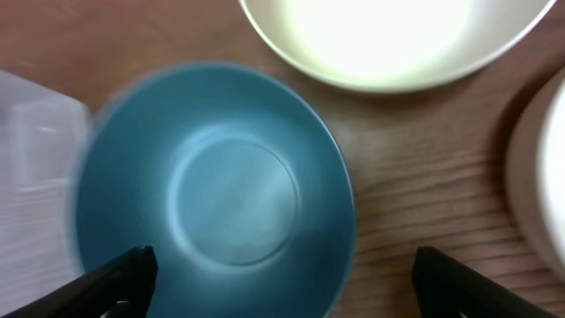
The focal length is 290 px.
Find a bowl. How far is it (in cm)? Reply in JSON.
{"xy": [214, 184], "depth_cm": 22.4}
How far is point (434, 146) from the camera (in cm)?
19.3
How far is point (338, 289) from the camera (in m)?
0.145
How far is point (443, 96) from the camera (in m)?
0.194
